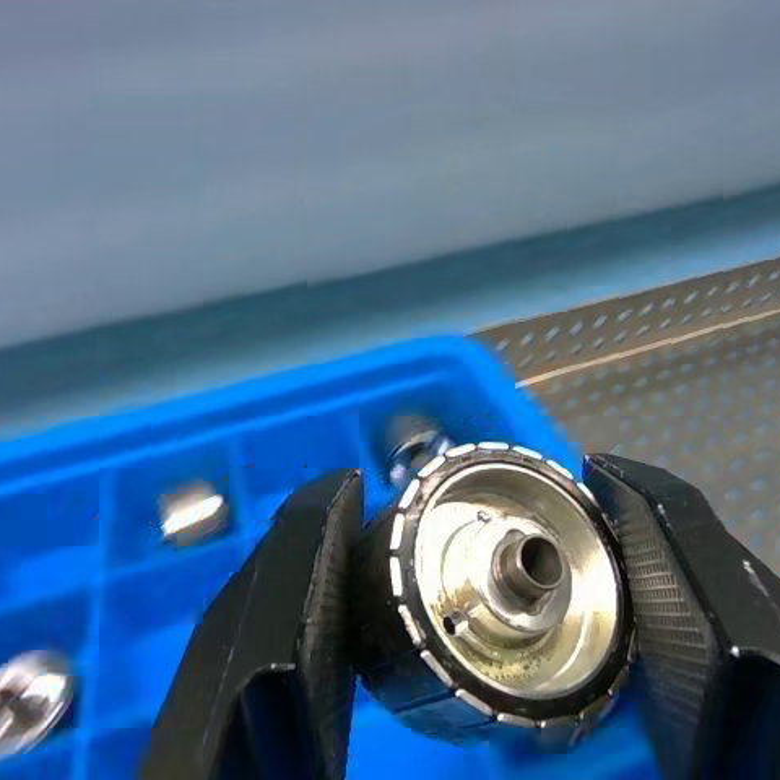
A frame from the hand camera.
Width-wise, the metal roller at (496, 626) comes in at 0.04 m.
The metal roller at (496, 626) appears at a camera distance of 0.08 m.
